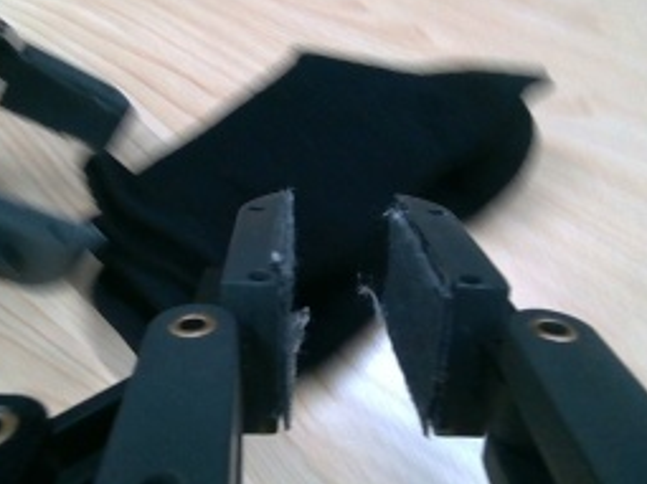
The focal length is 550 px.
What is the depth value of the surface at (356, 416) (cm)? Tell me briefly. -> About 15.3 centimeters from the camera.
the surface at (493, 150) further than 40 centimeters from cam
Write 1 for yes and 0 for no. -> 0
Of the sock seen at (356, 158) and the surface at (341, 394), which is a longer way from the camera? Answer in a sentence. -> The more distant is the sock seen at (356, 158).
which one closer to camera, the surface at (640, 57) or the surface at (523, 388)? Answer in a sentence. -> The surface at (523, 388) is in front.
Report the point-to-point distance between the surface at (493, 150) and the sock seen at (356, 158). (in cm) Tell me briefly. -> roughly 5.1 centimeters
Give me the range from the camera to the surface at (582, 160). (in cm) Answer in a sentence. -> It's 21.2 centimeters away.
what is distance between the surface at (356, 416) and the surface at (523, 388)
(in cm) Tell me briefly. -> Best guess: 9.6 centimeters.
